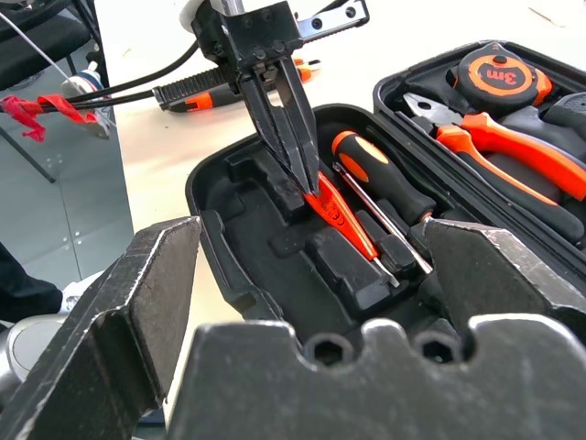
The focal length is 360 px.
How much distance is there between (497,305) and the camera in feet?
0.230

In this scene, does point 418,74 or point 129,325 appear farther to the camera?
point 418,74

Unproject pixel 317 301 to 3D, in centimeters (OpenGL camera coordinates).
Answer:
(1.6, -4.6, -20.2)

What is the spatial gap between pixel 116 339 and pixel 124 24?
1.586 feet

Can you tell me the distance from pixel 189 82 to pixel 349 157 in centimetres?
14.2

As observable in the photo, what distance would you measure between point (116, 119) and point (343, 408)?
0.348m

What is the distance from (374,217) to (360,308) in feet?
0.203

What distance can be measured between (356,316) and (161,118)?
0.781ft

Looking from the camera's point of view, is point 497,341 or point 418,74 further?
point 418,74

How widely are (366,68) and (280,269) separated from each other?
0.212 meters

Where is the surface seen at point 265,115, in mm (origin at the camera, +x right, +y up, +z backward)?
(-13, 59, -210)

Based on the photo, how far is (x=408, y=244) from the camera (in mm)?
201

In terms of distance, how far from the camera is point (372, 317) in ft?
0.628

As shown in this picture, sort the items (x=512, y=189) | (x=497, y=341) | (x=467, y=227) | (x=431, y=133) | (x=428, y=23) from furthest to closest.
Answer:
(x=428, y=23)
(x=431, y=133)
(x=512, y=189)
(x=467, y=227)
(x=497, y=341)

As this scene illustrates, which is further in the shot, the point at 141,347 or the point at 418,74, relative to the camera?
the point at 418,74

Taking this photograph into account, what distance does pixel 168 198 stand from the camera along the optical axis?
0.257 meters

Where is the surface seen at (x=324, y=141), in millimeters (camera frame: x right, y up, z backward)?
(26, 54, -255)

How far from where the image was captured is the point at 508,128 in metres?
0.228

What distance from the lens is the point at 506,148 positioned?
220mm

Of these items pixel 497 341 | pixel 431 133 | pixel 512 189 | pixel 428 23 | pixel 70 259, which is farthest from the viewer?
pixel 70 259

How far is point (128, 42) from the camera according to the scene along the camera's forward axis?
1.328 ft

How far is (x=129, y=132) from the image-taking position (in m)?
0.313

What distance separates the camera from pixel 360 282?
0.627 ft
